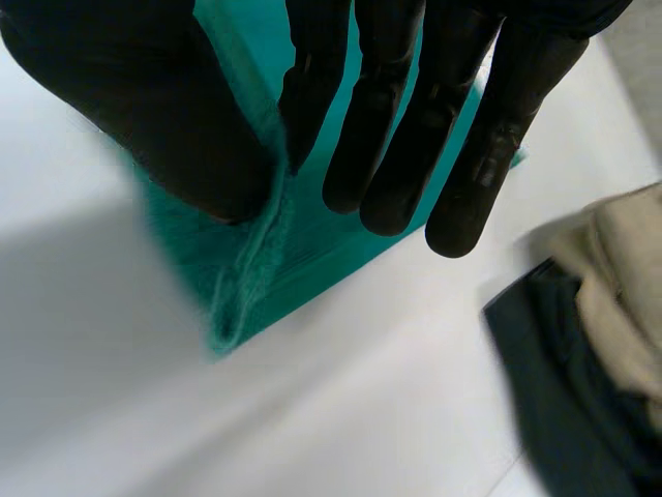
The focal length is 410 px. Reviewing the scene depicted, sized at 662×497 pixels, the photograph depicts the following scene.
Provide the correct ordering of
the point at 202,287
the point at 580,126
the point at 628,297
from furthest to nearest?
the point at 580,126, the point at 628,297, the point at 202,287

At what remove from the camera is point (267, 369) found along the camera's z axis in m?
0.201

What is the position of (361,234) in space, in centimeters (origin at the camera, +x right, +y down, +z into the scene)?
(2.1, -0.7, 25.5)

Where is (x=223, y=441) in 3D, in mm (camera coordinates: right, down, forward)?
(-47, 88, 183)

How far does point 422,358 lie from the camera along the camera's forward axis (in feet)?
0.840

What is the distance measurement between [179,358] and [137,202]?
2.92 inches

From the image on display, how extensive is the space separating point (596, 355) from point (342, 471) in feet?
0.585

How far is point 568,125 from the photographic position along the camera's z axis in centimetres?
45.5

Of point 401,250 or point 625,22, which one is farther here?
point 625,22

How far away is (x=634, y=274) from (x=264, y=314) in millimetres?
213

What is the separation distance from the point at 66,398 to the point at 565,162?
467mm

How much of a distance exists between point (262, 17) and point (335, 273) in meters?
0.165

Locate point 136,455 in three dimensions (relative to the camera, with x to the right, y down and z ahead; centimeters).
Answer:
(-7.8, 8.5, 16.4)

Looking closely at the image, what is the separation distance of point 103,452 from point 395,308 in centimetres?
16.8

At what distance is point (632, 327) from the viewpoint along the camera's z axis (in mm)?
241

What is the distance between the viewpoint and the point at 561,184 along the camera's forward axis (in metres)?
0.409

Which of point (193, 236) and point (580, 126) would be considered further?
point (580, 126)

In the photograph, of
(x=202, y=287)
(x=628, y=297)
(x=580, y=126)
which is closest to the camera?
(x=202, y=287)

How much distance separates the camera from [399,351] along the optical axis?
0.248 meters

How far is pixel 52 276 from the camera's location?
16.3 centimetres

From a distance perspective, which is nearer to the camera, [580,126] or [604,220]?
[604,220]

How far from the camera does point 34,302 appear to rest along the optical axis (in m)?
0.158

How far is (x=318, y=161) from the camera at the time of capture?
9.92 inches
